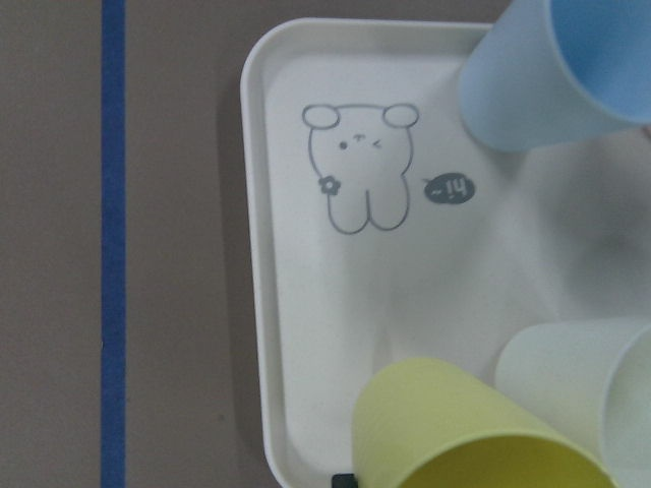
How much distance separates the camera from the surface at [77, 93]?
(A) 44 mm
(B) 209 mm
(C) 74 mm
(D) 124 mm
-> B
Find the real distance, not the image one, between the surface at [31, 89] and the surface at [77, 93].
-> 19 mm
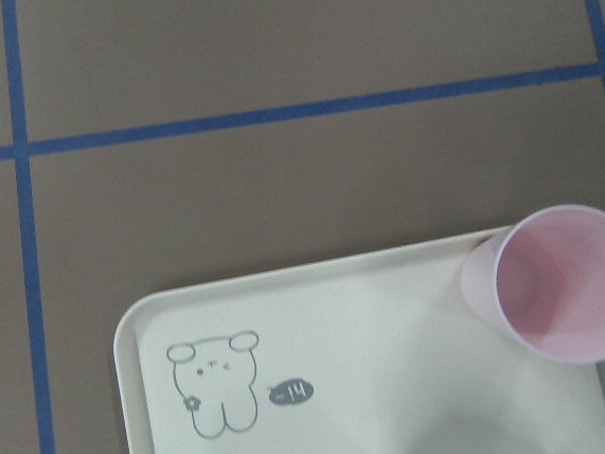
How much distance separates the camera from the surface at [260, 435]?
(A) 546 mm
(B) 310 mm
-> B
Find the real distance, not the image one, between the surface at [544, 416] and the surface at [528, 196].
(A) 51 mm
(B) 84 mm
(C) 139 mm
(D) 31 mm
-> C
